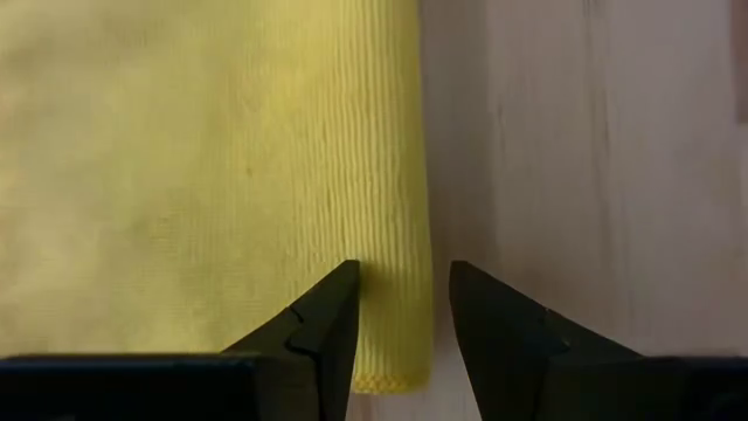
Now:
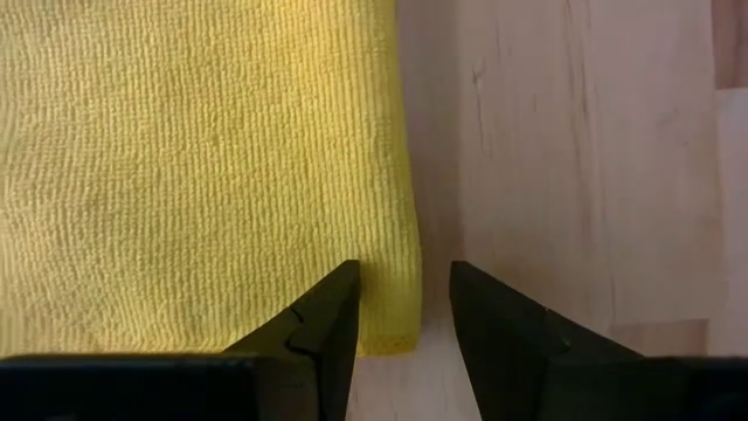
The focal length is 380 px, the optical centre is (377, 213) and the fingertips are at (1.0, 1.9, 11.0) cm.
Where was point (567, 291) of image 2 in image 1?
[587, 304]
